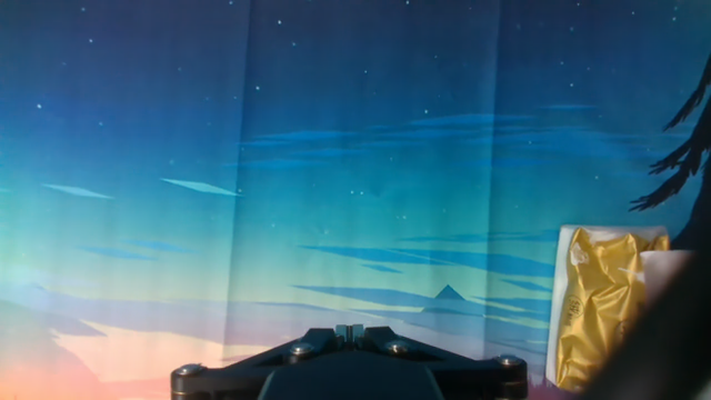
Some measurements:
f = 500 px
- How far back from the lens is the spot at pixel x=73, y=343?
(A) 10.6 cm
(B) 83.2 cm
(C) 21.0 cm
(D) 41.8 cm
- (D) 41.8 cm
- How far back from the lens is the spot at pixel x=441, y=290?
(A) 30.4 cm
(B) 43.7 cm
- (B) 43.7 cm
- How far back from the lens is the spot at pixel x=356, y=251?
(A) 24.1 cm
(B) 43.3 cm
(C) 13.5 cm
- (B) 43.3 cm
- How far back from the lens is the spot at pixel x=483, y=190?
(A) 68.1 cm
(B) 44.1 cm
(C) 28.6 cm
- (B) 44.1 cm
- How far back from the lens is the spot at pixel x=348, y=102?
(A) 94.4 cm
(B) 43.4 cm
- (B) 43.4 cm
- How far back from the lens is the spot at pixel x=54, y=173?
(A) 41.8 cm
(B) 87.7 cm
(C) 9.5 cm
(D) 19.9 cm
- (A) 41.8 cm
